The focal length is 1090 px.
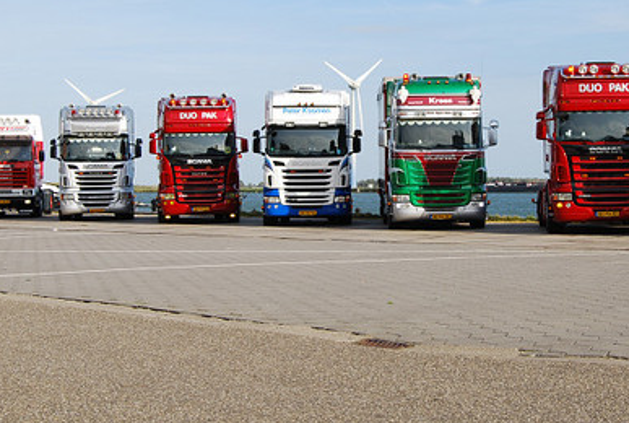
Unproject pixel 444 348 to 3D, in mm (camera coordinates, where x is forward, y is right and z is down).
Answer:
(9188, 1092, 1152)

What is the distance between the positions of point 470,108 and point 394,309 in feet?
60.6

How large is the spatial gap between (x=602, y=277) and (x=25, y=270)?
8.69 m

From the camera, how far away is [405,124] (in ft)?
97.7

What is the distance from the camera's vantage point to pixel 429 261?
19.0 meters

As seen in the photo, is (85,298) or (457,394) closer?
(457,394)

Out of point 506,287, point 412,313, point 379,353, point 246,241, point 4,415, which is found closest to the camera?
point 4,415

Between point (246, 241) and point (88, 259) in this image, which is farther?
point (246, 241)

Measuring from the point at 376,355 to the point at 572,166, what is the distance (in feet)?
61.2

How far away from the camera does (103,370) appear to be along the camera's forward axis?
8.23 m

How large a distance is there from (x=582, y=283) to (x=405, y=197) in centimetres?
1579

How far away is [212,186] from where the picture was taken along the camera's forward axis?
35.9 m

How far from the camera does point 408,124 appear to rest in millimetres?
29743

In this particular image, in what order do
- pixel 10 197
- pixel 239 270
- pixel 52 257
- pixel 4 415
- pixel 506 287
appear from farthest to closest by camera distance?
pixel 10 197, pixel 52 257, pixel 239 270, pixel 506 287, pixel 4 415

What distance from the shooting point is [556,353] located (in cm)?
880

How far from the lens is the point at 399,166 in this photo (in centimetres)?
2995

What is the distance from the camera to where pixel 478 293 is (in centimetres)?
1342

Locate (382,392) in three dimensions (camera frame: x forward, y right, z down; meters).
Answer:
(7.41, 0.46, 1.22)

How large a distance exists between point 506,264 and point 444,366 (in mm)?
9828

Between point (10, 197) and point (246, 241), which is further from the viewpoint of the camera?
point (10, 197)

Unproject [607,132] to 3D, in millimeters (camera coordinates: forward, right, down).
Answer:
(26293, 7140, -1917)

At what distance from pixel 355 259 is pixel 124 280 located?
5.32 m

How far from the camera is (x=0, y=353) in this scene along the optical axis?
8.82 m
